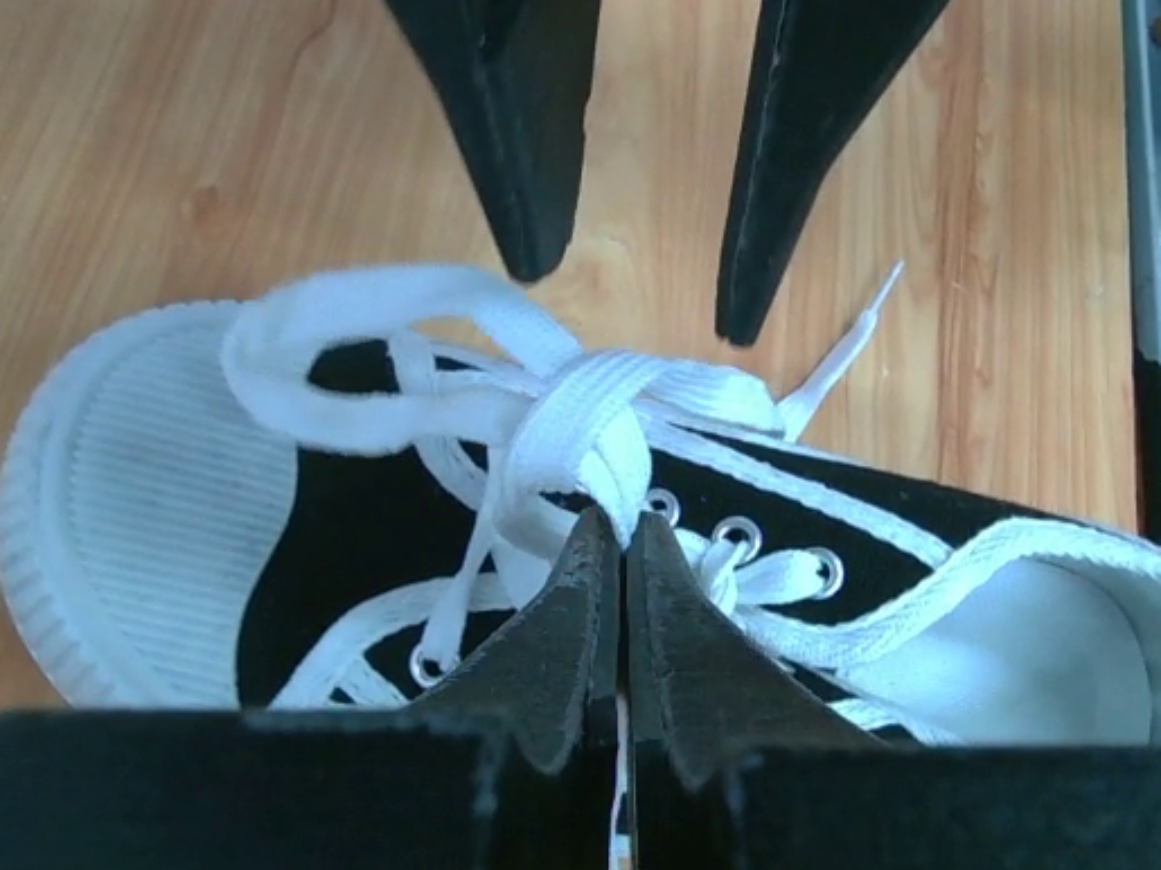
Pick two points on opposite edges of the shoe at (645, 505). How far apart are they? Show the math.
True size ≈ 19.6 cm
Opposite edges: (3, 469), (1122, 533)
Size in the image = √((1122 - 3)² + (533 - 469)²) = 1121 px
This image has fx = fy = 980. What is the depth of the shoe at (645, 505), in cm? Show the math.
Depth = focal length × true size / size in the image = 980 × 19.6 / 1121 = 17.1 cm
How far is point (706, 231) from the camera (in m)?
0.26
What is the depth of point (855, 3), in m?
0.09
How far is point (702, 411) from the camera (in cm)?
18.2
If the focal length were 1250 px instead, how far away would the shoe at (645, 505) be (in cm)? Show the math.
Depth = focal length × true size / size in the image = 1250 × 19.6 / 1121 = 21.9 cm
